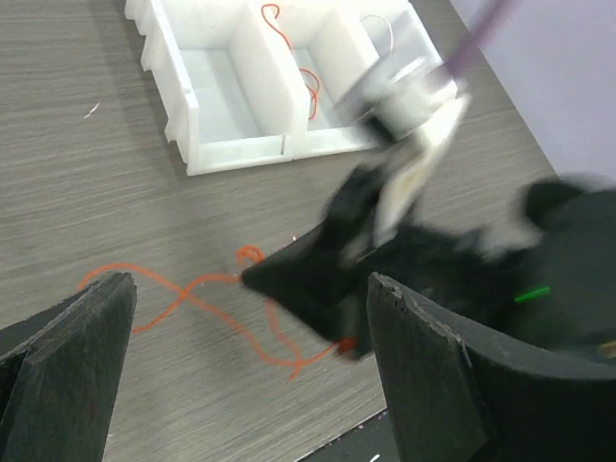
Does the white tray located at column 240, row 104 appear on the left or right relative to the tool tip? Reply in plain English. The white tray located at column 240, row 104 is positioned to the gripper's left.
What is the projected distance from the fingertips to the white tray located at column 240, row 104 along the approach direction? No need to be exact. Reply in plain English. The gripper's remaining advance to be level with the white tray located at column 240, row 104 is 36 centimetres.
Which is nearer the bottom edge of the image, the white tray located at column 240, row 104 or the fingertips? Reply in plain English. The fingertips are closer to the bottom edge than the white tray located at column 240, row 104.
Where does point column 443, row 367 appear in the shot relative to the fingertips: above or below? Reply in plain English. In the shot, point column 443, row 367 is below the fingertips.
